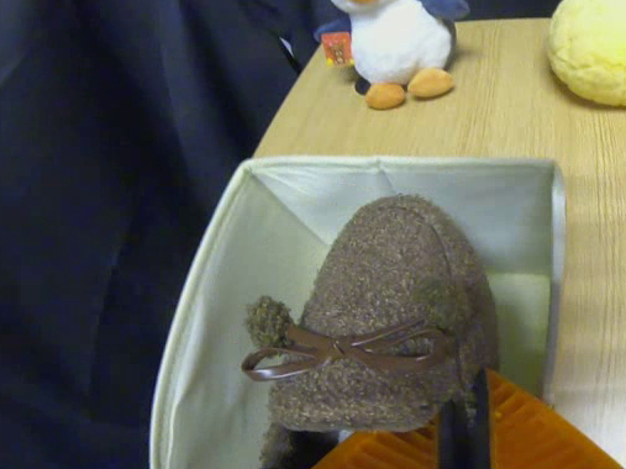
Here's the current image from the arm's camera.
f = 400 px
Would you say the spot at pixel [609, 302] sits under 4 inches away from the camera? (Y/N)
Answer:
N
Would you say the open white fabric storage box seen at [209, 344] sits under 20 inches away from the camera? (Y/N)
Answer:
Y
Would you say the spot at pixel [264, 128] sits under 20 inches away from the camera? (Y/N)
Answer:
N
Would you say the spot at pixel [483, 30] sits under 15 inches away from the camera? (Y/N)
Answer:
N
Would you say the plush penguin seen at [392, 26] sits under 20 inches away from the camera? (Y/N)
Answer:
Y
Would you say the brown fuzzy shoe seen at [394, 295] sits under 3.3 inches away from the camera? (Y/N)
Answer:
N
